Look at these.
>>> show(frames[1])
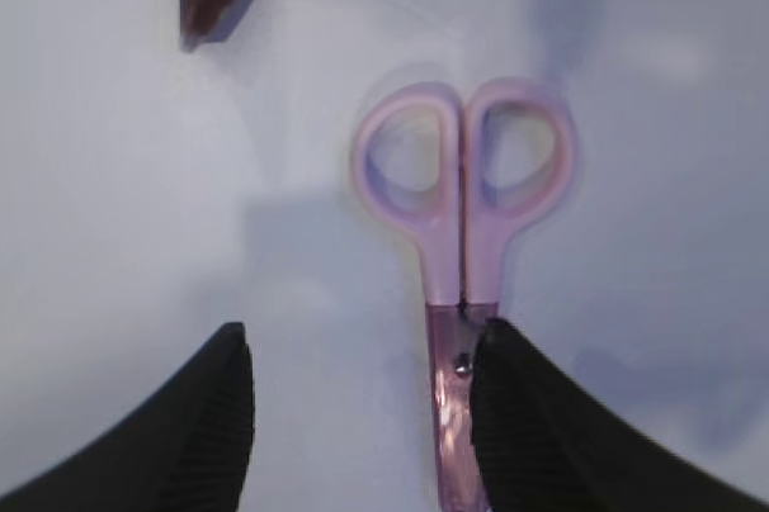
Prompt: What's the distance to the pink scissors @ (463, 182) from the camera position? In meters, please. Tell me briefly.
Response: Depth: 0.153 m.

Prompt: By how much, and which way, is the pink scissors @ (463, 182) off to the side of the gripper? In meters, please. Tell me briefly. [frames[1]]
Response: Probably 0.026 m to the right.

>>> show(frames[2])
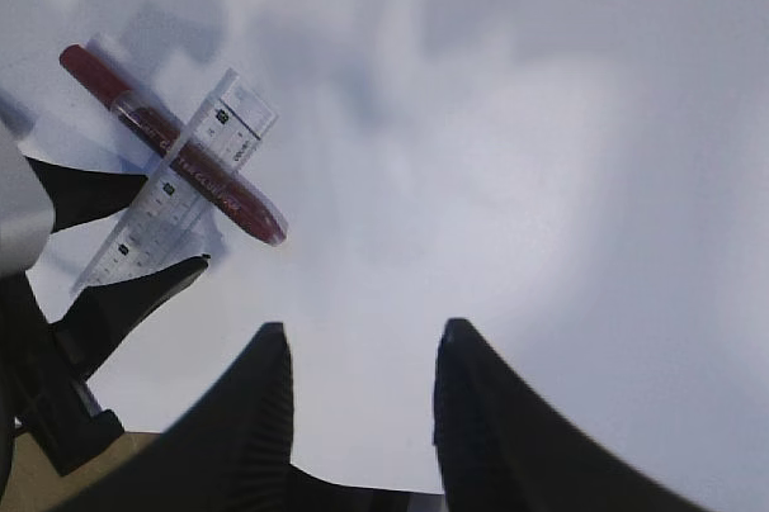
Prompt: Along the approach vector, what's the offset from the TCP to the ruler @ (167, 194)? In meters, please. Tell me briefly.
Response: Approx. 0.172 m.

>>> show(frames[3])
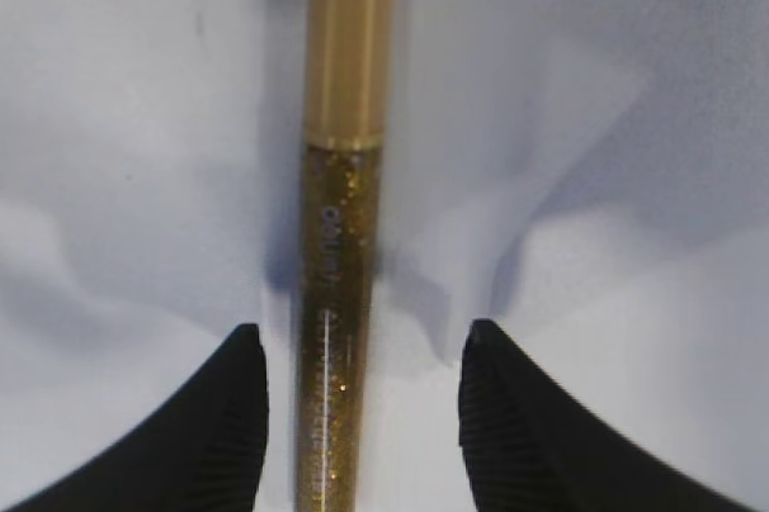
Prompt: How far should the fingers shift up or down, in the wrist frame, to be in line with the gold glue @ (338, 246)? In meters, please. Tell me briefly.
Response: Moving 0.021 m up aligns it.

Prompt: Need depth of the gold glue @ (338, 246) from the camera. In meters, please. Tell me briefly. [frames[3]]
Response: About 0.111 m.

